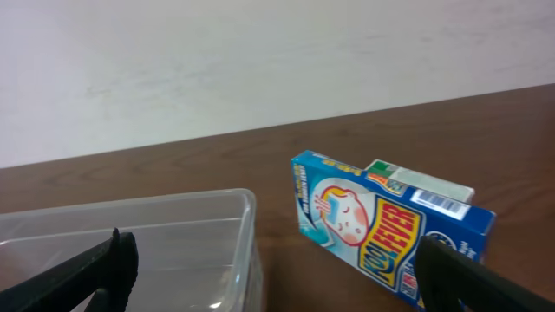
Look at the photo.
The container at pixel (192, 228) — how far ahead of the fingertips along the approach axis? Answer: 153 millimetres
What's the lateral misalignment of the container at pixel (192, 228) relative to the jaws? Answer: 84 millimetres left
